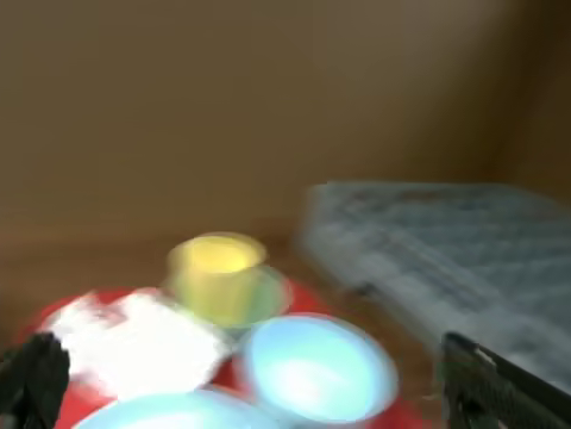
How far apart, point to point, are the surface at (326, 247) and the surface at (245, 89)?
~27.7 cm
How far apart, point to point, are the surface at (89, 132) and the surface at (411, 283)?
~46.8 cm
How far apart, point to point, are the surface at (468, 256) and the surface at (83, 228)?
~62.5 cm
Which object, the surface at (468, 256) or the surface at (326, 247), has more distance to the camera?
The surface at (468, 256), by depth.
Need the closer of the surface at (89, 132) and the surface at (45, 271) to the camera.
Looks like the surface at (45, 271).
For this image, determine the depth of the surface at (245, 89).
Depth: 61.2 cm.
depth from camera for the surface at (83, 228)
It's roughly 56.6 cm from the lens.
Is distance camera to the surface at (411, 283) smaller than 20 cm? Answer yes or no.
No.
